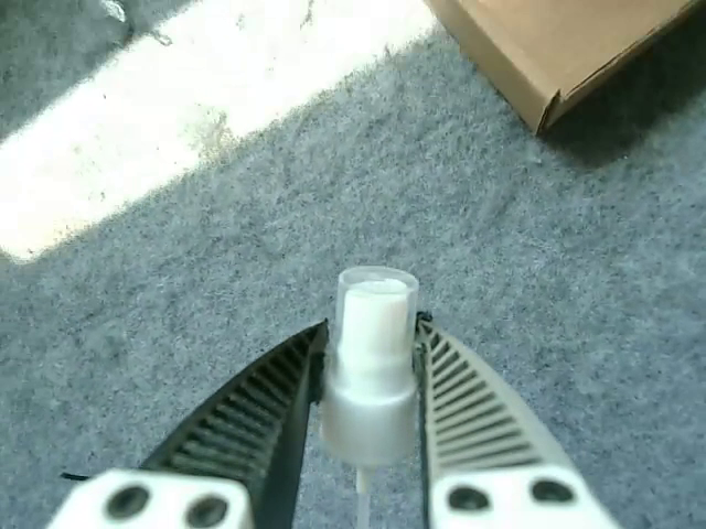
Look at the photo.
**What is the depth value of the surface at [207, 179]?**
Roughly 9.3 in from the viewpoint.

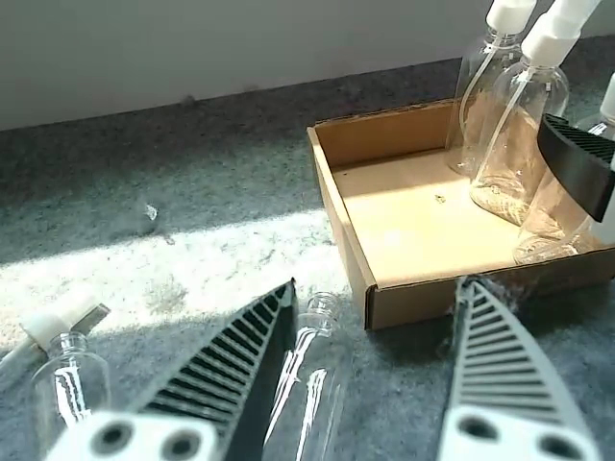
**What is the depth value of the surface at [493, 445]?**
Roughly 2.8 in from the viewpoint.

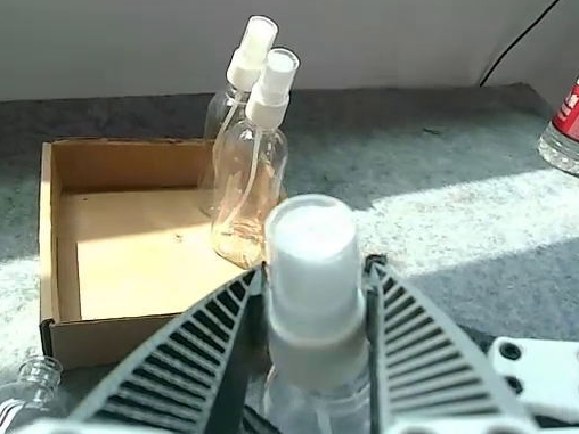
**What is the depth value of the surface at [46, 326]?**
Roughly 9.7 in from the viewpoint.

